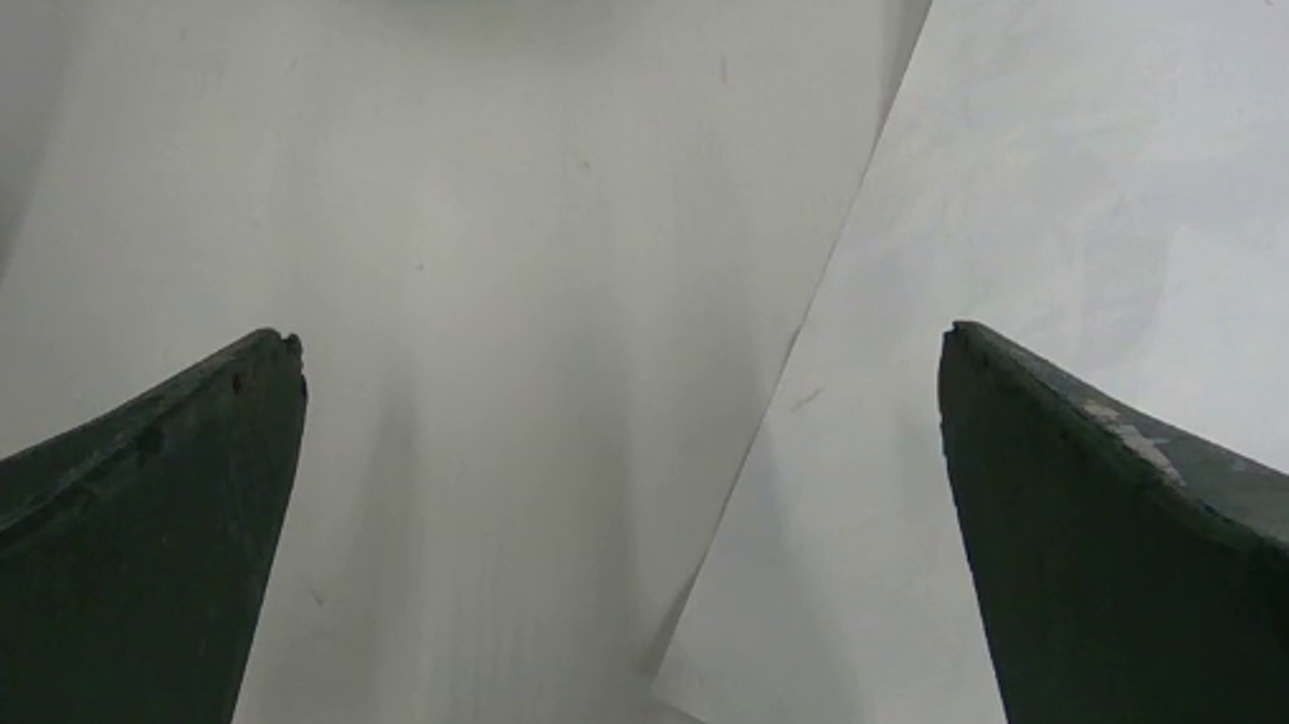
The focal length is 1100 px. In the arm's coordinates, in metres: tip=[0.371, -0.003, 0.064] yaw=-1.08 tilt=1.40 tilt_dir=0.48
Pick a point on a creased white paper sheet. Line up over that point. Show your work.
Creased white paper sheet: at (1282, 163)
Where the gripper would land: (617, 464)
Gap right in the image ≈ 0.139 m
Gap up in the image ≈ 0.062 m
Image right, in the arm's axes = (cos(yaw), sin(yaw)) = (cos(-1.08), sin(-1.08)) = (0.471, -0.882)
Image up, in the arm's axes = (-sin(yaw), cos(yaw)) = (0.882, 0.471)
Move = gap right * image right + gap up * image up = 0.139 * (0.471, -0.882) + 0.062 * (0.882, 0.471) = (0.120, -0.093) m
Goal = tip + move = (0.371, -0.003) + (0.120, -0.093) = (0.491, -0.096) m
Length of the move = sqrt(0.120^2 + (-0.093)^2) = 0.152 m
Lined up already (within 0.02 m)? 0.152 >= 0.02, so no
